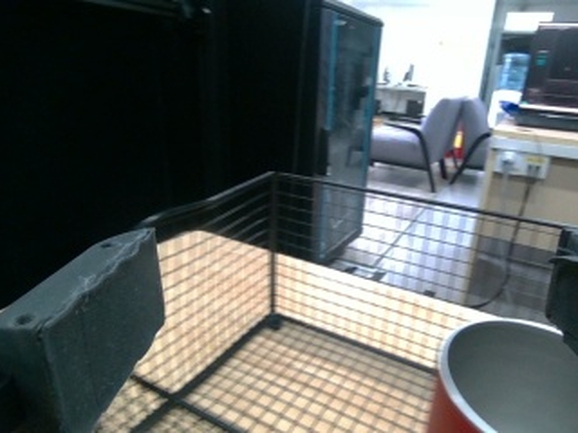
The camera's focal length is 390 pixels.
distance the red cup at pixel <517, 383> to point <228, 156>	5 ft
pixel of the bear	No bear in view
